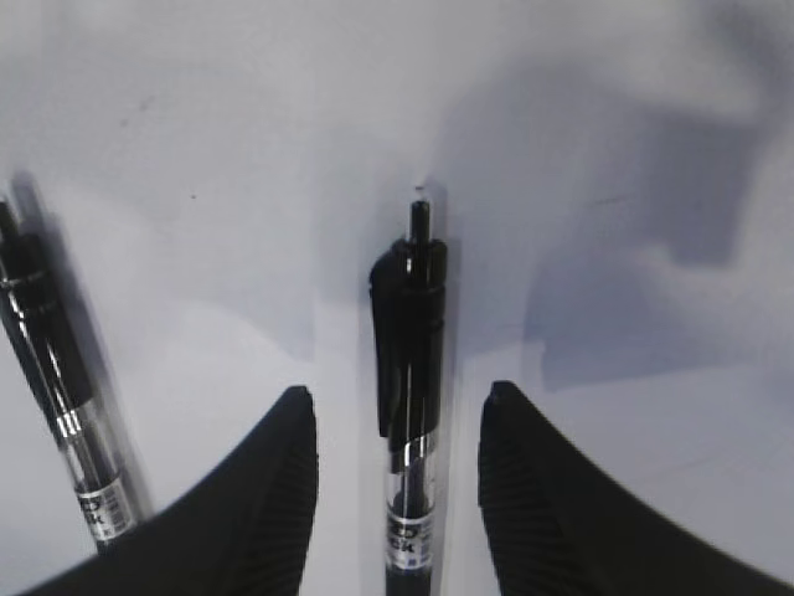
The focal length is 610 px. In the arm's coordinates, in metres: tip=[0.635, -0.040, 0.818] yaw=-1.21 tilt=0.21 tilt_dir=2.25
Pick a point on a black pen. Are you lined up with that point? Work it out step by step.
Black pen: pixel (411, 410)
Spot straight below the gripper: (401, 373)
Offset right in the image ≈ 0.003 m
Offset up in the image ≈ -0.009 m
Image right, in the arm's axes = (cos(yaw), sin(yaw)) = (cos(-1.21), sin(-1.21)) = (0.353, -0.936)
Image up, in the arm's axes = (-sin(yaw), cos(yaw)) = (0.936, 0.353)
Move = offset right * image right + offset up * image up = 0.003 * (0.353, -0.936) + (-0.009) * (0.936, 0.353) = (-0.007, -0.006) m
Goal = tip + move = (0.635, -0.040) + (-0.007, -0.006) = (0.628, -0.046) m
Distance to move = sqrt((-0.007)^2 + (-0.006)^2) = 0.009 m
Lined up (within 0.02 m)? 0.009 < 0.02, so yes
